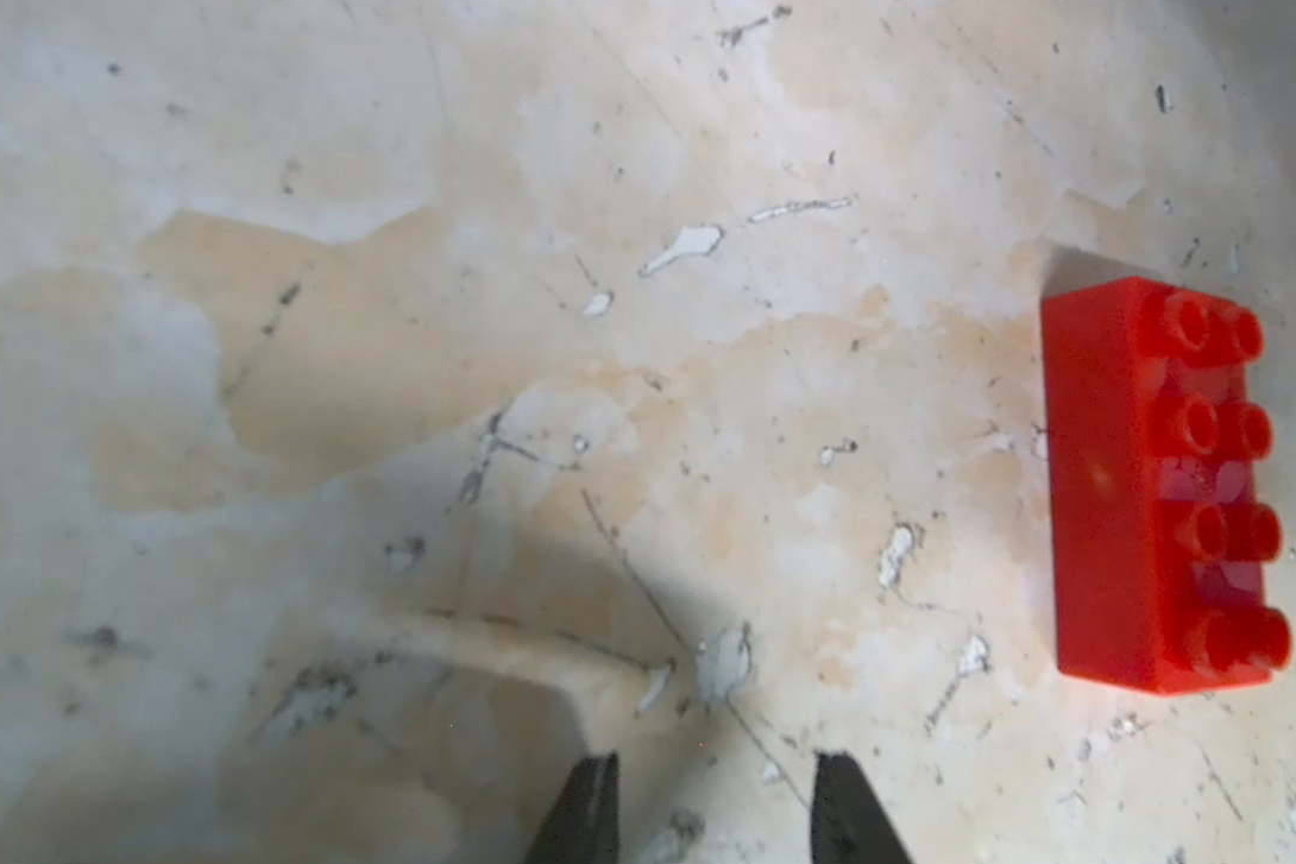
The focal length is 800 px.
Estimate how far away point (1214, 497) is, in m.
0.133
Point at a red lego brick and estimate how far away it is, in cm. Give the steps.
Location: (1164, 535)
Edges: (1052, 491), (1254, 482)
Size in pixels = √((1254 - 1052)² + (491 - 482)²) = 202 px
Actual size ≈ 3.3 cm
Distance = focal length × actual size / size in pixels = 800 × 3.3 / 202 = 13.1 cm
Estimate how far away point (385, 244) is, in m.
0.097
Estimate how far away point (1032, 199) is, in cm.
15.6
